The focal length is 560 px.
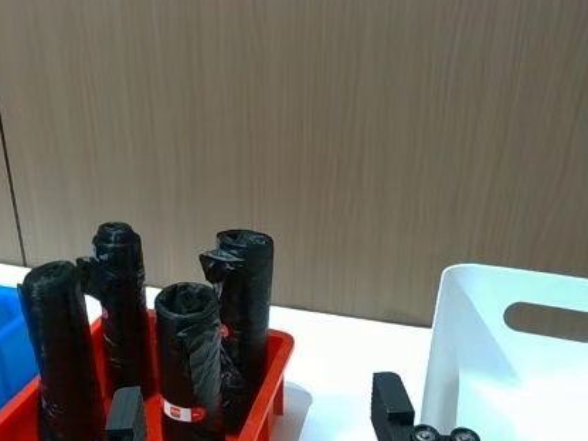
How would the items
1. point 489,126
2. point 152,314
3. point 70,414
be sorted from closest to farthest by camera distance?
point 70,414 < point 152,314 < point 489,126

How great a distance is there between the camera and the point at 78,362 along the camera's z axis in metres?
0.38

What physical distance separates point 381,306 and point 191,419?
33.5 cm

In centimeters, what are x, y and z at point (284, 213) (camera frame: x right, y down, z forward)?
(-1.2, -0.8, 62.5)

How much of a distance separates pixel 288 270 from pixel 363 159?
157 mm

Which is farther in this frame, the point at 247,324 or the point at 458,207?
the point at 458,207

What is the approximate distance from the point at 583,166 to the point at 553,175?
26mm

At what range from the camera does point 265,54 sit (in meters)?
0.57

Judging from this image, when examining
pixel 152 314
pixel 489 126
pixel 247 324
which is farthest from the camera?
pixel 489 126

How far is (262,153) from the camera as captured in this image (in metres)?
0.61

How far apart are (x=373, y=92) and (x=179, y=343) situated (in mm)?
339

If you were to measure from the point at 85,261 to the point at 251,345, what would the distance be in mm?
150

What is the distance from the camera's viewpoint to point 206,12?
0.57 metres

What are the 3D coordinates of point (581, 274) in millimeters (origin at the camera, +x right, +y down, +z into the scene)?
(284, 53, 576)

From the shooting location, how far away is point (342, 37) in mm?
547

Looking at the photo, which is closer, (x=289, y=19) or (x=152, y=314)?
(x=152, y=314)

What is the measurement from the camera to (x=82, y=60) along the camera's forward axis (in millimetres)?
616

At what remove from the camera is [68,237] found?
70.6cm

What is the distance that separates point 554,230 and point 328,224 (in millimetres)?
223

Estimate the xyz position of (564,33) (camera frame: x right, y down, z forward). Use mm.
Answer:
(235, -163, 506)

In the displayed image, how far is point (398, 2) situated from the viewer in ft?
1.72

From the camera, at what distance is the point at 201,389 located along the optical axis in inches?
13.46

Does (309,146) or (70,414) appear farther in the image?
(309,146)
